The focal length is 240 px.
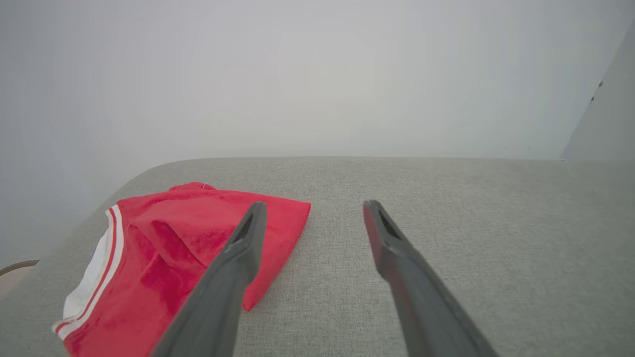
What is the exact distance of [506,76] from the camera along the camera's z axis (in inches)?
20.65

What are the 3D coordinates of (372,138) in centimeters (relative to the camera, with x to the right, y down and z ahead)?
(13.8, -8.2, 59.6)

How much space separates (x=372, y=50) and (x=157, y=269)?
504 millimetres

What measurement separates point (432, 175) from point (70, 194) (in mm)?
944

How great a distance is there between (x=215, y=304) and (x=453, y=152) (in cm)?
67.5

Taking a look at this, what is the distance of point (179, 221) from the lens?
202mm

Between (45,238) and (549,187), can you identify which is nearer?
(549,187)

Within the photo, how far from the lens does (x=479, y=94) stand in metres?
0.544

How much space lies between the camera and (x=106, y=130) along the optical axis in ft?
1.922

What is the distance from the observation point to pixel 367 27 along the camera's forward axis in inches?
18.45

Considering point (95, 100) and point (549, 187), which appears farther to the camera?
point (95, 100)

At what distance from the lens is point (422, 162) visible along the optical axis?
416mm

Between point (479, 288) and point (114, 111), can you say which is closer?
point (479, 288)

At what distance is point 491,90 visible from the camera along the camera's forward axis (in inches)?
21.23

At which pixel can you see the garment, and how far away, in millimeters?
(163,248), 198 millimeters

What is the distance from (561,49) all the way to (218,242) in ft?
2.476

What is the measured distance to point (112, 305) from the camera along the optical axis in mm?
188

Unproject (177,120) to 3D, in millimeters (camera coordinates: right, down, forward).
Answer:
(-326, -122, 574)
